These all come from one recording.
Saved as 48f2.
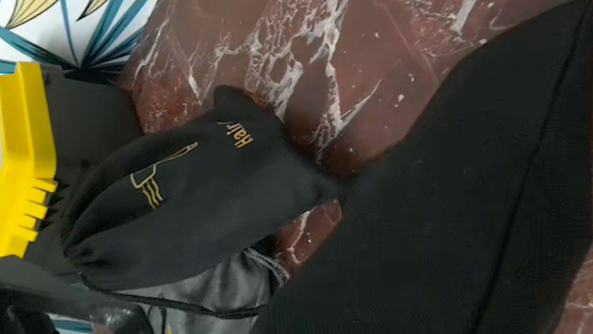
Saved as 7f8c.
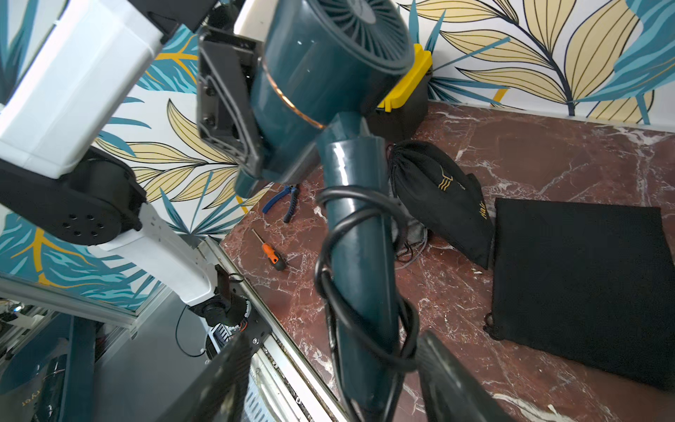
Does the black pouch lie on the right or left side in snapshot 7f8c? right
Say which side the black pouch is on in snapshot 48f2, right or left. left
